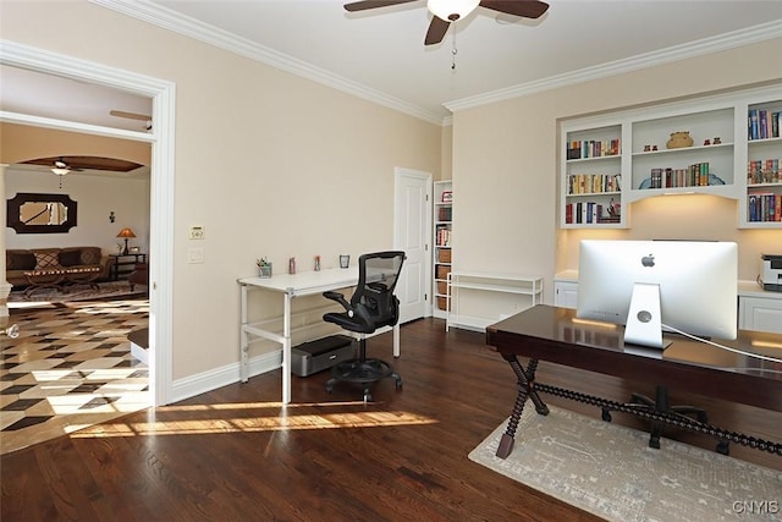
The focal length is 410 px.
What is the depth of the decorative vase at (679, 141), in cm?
388.7
